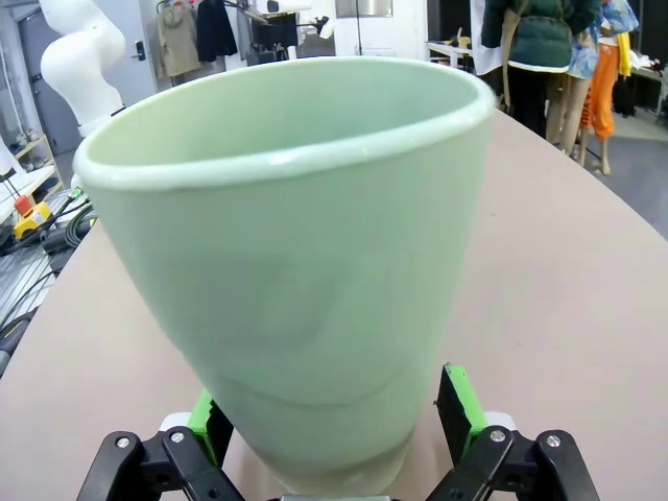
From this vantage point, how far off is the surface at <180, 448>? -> About 3.3 inches
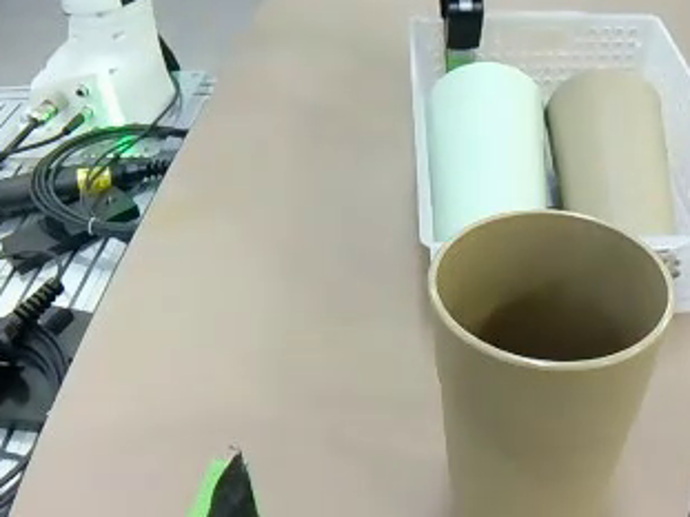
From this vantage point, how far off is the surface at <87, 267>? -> About 31.3 inches
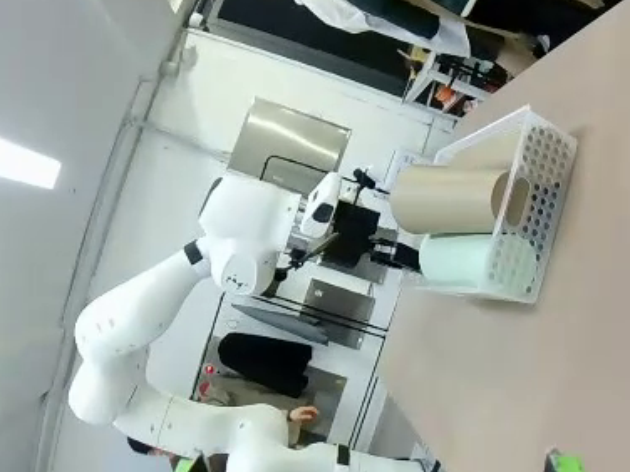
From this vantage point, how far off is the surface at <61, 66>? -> About 108.0 inches
